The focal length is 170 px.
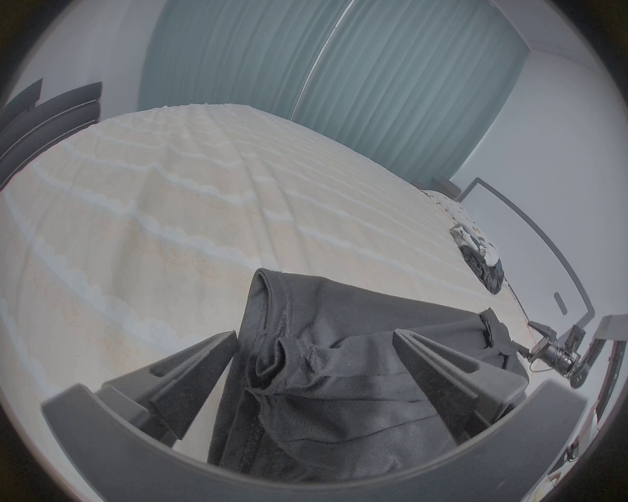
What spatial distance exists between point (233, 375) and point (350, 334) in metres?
0.087

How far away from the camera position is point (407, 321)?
0.153 m

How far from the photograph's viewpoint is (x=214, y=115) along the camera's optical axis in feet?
1.362

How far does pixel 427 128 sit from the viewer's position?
120.0 centimetres

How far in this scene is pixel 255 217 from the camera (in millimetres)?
172

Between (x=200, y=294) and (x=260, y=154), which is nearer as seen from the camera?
(x=200, y=294)

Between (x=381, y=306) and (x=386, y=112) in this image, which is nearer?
(x=381, y=306)

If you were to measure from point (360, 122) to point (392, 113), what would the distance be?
30.2 cm

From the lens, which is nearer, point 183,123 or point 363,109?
point 183,123

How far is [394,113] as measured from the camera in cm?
114.4

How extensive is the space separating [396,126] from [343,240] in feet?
5.438

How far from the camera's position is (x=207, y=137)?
0.897 feet

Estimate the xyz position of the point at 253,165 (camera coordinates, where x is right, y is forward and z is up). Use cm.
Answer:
(-9.7, 25.0, 13.8)

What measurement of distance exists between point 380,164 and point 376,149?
163 mm

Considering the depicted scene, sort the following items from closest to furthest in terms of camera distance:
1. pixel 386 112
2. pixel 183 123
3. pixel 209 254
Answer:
pixel 209 254
pixel 183 123
pixel 386 112

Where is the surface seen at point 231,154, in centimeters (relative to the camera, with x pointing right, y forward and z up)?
(-13.7, 24.3, 16.2)

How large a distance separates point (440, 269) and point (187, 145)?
547 millimetres

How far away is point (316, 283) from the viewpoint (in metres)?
0.133

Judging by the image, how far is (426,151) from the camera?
1363 mm

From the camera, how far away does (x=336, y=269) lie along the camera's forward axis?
0.176 metres

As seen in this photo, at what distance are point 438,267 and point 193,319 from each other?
1.348 ft

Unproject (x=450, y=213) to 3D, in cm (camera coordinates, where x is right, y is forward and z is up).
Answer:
(102.3, 104.1, 28.0)

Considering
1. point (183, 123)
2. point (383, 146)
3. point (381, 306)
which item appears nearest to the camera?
point (381, 306)
